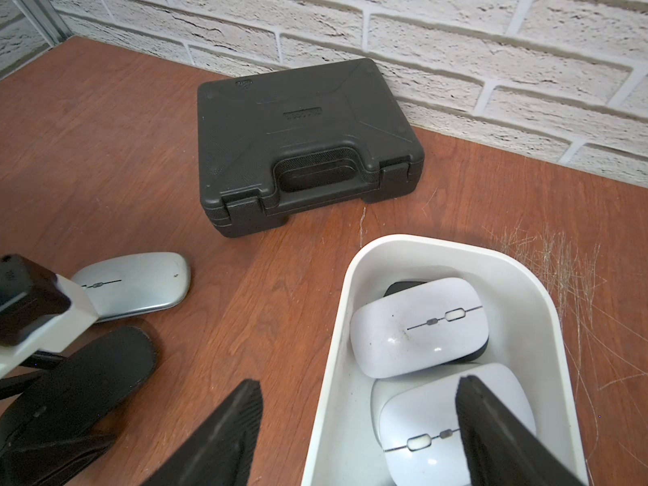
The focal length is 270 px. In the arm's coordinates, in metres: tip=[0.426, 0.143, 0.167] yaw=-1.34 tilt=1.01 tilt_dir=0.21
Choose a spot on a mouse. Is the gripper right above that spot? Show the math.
Mouse: pixel (424, 326)
Where the gripper would land: (354, 407)
Gap right in the image ≈ 0.052 m
Gap up in the image ≈ 0.050 m
Image right, in the arm's axes = (cos(yaw), sin(yaw)) = (cos(-1.34), sin(-1.34)) = (0.229, -0.973)
Image up, in the arm's axes = (-sin(yaw), cos(yaw)) = (0.973, 0.229)
Move = gap right × image right + gap up × image up = 0.052 × (0.229, -0.973) + 0.050 × (0.973, 0.229) = (0.061, -0.039) m
Target = tip + move = (0.426, 0.143) + (0.061, -0.039) = (0.487, 0.104) m
Length of the move = √(0.061² + (-0.039)²) = 0.072 m
Lined up (within 0.02 m)? 0.072 ≥ 0.02, so no
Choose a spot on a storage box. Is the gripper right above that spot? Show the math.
Storage box: pixel (346, 456)
Where the gripper would land: (354, 407)
Gap right in the image ≈ -0.006 m
Gap up in the image ≈ -0.030 m
Image right, in the arm's axes = (cos(yaw), sin(yaw)) = (cos(-1.34), sin(-1.34)) = (0.229, -0.973)
Image up, in the arm's axes = (-sin(yaw), cos(yaw)) = (0.973, 0.229)
Move = gap right × image right + gap up × image up = -0.006 × (0.229, -0.973) + (-0.030) × (0.973, 0.229) = (-0.031, -0.001) m
Target = tip + move = (0.426, 0.143) + (-0.031, -0.001) = (0.395, 0.142) m
Length of the move = √((-0.031)² + (-0.001)²) = 0.031 m
Lined up (within 0.02 m)? 0.031 ≥ 0.02, so no
